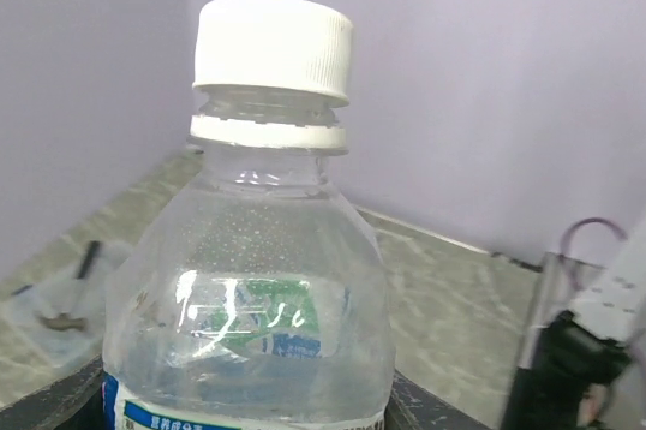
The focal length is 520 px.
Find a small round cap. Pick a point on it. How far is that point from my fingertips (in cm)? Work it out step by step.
Where the fingertips would meet: pixel (250, 346), depth ~ 14.9 cm
Small round cap: pixel (274, 39), depth ~ 8.5 cm
Forward = object depth - fingertip depth = 8.5 - 14.9 = -6.4 cm
Right of the fingertips ~ 0.7 cm
Down from the fingertips ~ -5.8 cm
Total distance = sqrt(forward**2 + right**2 + down**2) = sqrt((-6.4)**2 + 0.7**2 + (-5.8)**2) = 8.7 cm
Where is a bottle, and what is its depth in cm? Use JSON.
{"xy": [249, 342], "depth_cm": 8.7}
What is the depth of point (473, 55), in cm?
73.8
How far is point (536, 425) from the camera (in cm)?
61.3
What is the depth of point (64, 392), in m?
0.099
